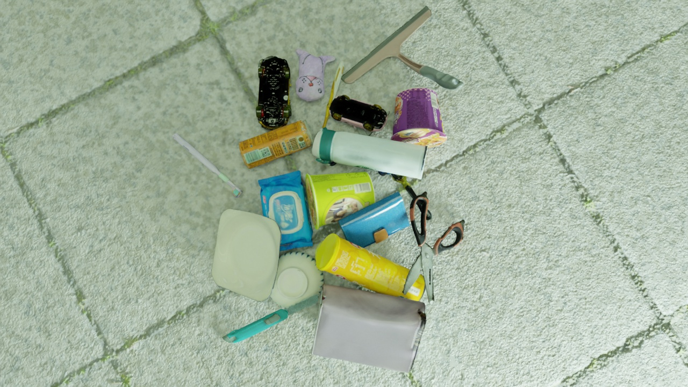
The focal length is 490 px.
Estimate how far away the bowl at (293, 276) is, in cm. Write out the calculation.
Edge pixels: (288, 252), (288, 307)
Real size parallel to the image plane ≈ 10.9 cm
Size in pixels = 307 - 252 = 55 px
Depth = focal length × real size / size in pixels = 490 × 10.9 / 55 = 97.1 cm
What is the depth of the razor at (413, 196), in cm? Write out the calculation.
Edge pixels: (393, 174), (431, 219)
Real size parallel to the image plane ≈ 12.0 cm
Size in pixels = √((431 - 393)² + (219 - 174)²) = 59 px
Depth = focal length × real size / size in pixels = 490 × 12.0 / 59 = 99.7 cm
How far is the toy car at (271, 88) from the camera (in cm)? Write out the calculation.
Edge pixels: (273, 56), (273, 129)
Real size parallel to the image plane ≈ 15.2 cm
Size in pixels = 129 - 56 = 73 px
Depth = focal length × real size / size in pixels = 490 × 15.2 / 73 = 102.0 cm
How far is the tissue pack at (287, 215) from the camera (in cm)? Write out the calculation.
Edge pixels: (278, 175), (292, 248)
Real size parallel to the image plane ≈ 15.1 cm
Size in pixels = √((292 - 278)² + (248 - 175)²) = 74 px
Depth = focal length × real size / size in pixels = 490 × 15.1 / 74 = 100.0 cm
